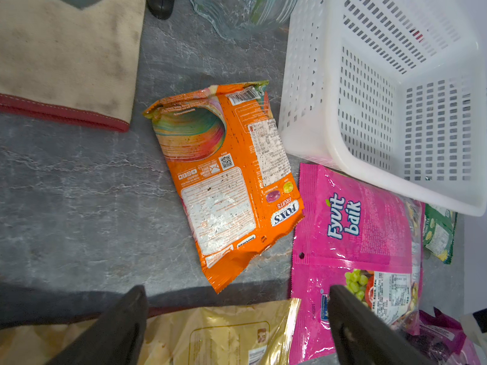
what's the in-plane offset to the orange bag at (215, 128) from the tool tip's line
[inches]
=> left: 0.7; up: 1.7
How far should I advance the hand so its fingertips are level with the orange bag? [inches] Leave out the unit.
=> 4.7
